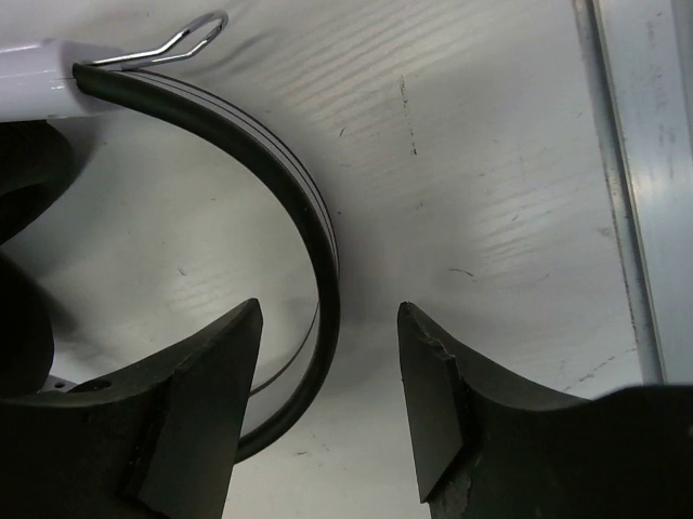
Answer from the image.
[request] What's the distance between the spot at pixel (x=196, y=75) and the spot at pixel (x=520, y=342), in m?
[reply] 0.151
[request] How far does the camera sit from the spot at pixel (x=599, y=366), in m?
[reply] 0.158
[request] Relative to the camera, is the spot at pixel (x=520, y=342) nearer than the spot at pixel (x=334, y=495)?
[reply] Yes
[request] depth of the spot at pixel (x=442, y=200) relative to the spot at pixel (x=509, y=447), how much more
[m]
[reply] 0.091
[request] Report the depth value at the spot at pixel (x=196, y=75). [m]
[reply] 0.143
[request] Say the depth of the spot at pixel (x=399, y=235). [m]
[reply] 0.152
